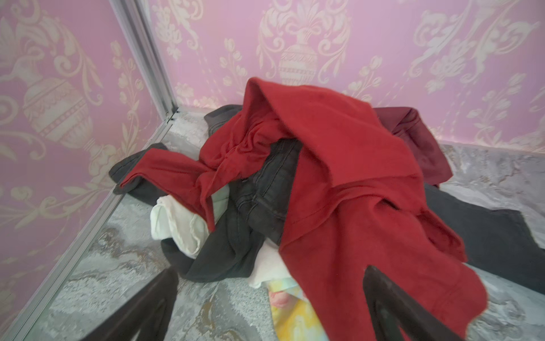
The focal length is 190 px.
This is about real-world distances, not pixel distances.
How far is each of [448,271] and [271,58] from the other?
0.41 meters

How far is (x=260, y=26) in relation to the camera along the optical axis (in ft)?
1.19

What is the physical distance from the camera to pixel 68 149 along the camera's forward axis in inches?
11.77

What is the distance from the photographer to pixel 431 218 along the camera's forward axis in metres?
0.24

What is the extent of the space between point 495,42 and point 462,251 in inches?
13.41

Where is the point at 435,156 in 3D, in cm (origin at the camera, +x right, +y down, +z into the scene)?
(31.3, -1.9, 36.3)

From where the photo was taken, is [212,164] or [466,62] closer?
[212,164]

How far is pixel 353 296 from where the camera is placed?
7.27 inches

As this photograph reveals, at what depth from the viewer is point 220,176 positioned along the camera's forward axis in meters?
0.25

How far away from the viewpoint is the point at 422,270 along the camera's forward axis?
0.586 feet

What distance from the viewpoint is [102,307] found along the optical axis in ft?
0.77

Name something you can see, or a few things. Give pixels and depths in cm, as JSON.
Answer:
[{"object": "white cloth", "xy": [176, 224], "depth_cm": 23.3}]

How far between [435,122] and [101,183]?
72.7 cm

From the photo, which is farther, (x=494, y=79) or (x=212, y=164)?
(x=494, y=79)

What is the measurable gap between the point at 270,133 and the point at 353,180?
0.11 metres

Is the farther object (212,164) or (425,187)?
(425,187)

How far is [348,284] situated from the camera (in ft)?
0.62

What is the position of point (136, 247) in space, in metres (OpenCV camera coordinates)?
(-0.195, 0.109, 0.277)
